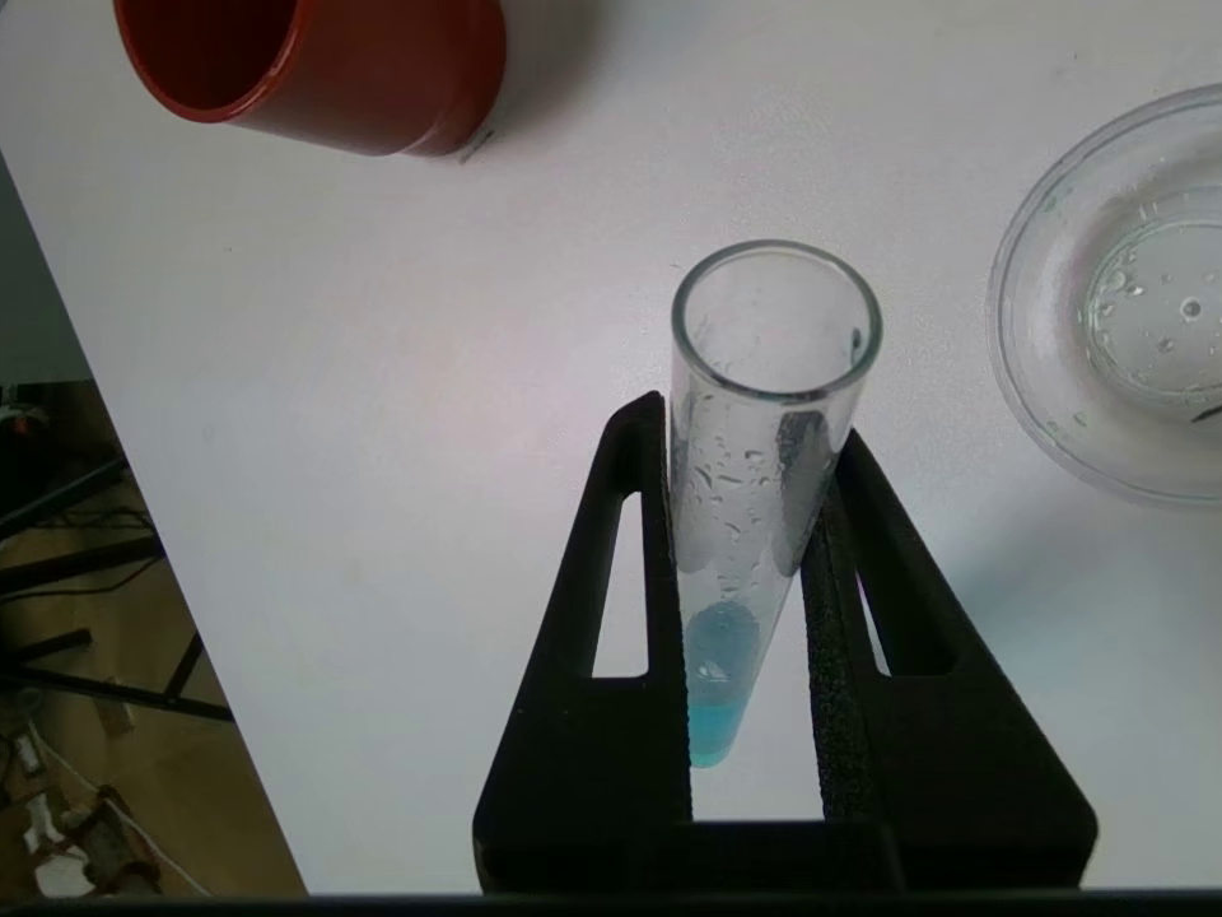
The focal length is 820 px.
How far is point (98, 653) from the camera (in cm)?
188.1
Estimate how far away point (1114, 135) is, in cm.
17.7
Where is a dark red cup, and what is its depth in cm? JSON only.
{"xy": [349, 74], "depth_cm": 22.8}
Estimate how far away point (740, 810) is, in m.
0.284
